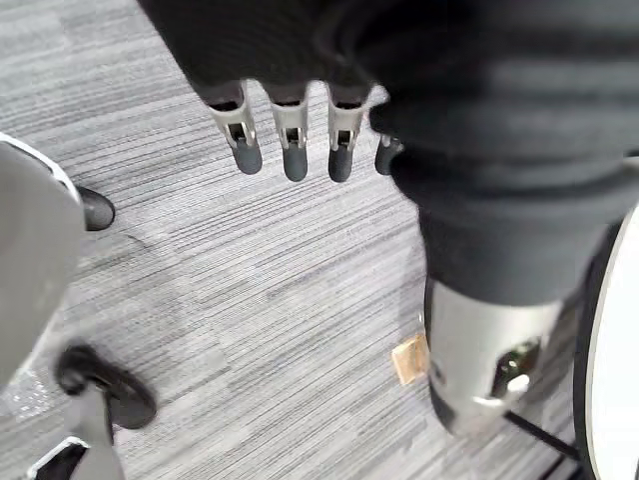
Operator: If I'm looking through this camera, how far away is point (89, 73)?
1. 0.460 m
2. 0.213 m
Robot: 1. 0.460 m
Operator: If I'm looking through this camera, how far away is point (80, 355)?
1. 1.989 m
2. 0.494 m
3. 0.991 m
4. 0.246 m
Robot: 2. 0.494 m
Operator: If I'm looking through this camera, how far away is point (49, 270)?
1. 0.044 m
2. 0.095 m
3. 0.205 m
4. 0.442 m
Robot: 3. 0.205 m
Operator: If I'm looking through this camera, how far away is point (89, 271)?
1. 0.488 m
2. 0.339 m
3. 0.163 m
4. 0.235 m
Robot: 1. 0.488 m
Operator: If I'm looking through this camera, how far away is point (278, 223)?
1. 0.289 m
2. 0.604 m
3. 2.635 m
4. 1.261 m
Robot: 2. 0.604 m
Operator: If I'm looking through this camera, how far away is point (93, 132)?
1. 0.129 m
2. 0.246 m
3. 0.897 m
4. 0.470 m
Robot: 4. 0.470 m
